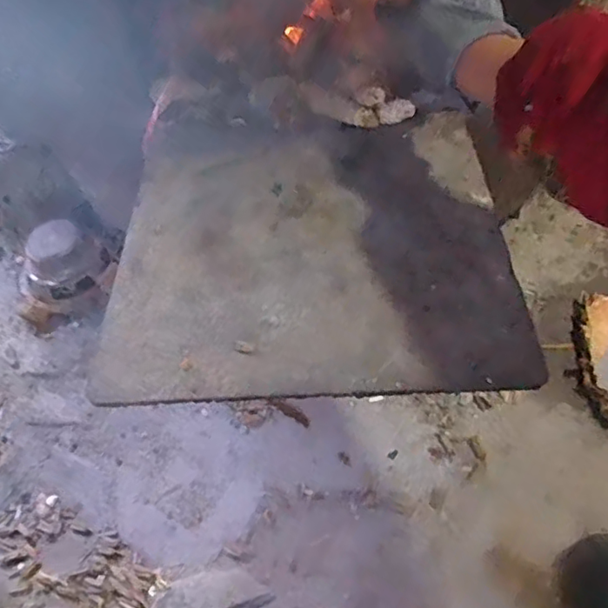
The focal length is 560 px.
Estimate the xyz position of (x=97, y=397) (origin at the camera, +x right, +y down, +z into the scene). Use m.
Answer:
(-0.152, 0.068, 0.419)

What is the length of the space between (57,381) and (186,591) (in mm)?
339

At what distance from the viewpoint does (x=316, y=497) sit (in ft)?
2.40

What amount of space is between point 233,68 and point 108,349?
14.68 inches

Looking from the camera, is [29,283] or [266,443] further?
[29,283]

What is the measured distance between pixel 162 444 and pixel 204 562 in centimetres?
16.0

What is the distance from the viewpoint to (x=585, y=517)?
70.8cm

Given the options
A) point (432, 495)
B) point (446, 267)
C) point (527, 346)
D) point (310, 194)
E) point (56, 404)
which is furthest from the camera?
point (56, 404)

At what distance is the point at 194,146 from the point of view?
1.949 ft

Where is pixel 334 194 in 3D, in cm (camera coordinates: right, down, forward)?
(3.0, -10.7, 53.5)

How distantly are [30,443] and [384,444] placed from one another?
48.2cm

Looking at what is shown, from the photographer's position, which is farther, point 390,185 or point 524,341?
point 390,185

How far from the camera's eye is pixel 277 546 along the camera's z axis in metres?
0.71

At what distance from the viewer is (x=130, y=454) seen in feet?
2.54

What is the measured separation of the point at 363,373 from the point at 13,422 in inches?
23.52

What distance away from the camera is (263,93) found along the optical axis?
24.95 inches

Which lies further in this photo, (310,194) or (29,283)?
(29,283)

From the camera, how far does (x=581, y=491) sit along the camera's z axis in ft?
2.37

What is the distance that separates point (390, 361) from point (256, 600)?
40.9 centimetres

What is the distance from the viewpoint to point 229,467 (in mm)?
754

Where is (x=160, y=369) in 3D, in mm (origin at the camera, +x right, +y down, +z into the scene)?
(-109, 49, 430)

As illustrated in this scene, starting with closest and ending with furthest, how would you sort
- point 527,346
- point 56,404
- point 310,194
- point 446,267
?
point 527,346, point 446,267, point 310,194, point 56,404

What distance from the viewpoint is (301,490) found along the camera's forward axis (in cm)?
73.7
